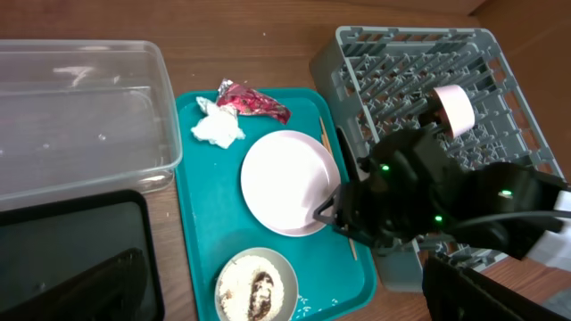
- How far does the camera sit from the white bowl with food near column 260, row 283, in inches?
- 16.9 inches
